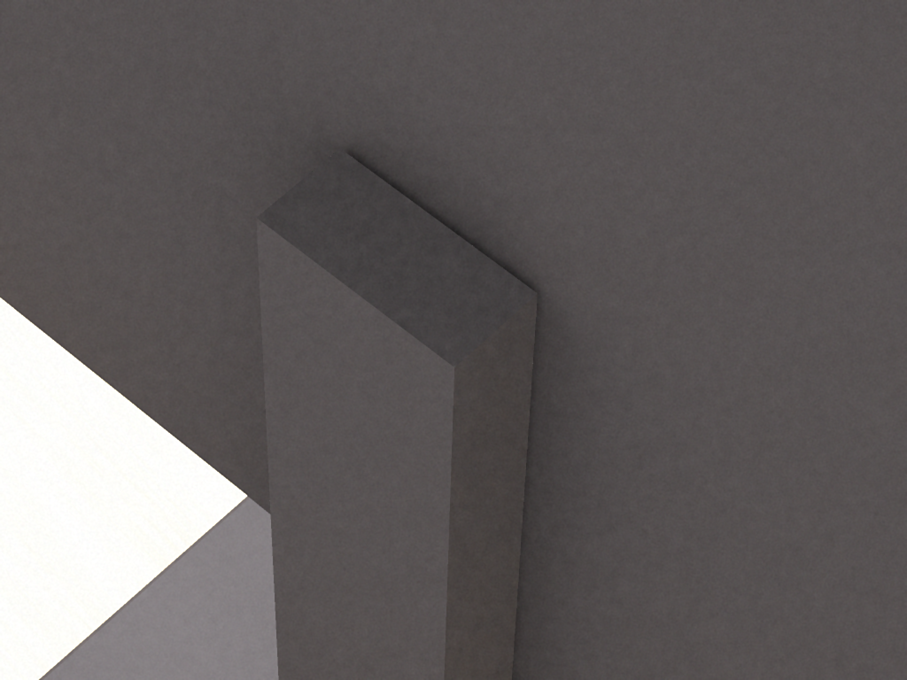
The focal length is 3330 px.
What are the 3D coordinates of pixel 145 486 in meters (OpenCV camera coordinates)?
(-0.090, 0.043, 0.977)

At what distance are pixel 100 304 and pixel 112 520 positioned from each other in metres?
0.145

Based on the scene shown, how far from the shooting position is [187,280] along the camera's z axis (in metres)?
0.793

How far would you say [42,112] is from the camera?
0.791 metres

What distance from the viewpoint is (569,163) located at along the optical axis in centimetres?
63.5

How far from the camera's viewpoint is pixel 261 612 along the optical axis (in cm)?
94.1

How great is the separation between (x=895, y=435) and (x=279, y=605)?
0.234 meters

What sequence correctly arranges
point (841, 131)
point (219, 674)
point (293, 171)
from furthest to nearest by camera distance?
point (219, 674) → point (293, 171) → point (841, 131)

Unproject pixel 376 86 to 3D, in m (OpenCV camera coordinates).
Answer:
(-0.015, -0.051, 0.669)

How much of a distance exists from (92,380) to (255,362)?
0.697 feet

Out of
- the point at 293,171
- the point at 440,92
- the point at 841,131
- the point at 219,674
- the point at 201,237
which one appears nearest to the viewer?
the point at 841,131

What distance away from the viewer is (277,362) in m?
0.720

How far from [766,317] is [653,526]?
0.315 feet

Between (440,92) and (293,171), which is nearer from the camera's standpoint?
(440,92)

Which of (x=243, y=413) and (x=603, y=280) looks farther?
(x=243, y=413)

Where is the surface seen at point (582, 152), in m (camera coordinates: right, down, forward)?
(0.024, -0.035, 0.630)

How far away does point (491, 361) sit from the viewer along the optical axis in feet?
2.214

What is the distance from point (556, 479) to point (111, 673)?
0.808ft

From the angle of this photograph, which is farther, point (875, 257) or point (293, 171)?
point (293, 171)

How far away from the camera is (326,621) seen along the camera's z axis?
792 mm

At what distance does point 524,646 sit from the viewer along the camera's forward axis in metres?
0.788

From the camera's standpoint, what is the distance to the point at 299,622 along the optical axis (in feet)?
2.638

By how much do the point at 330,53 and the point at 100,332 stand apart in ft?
0.644
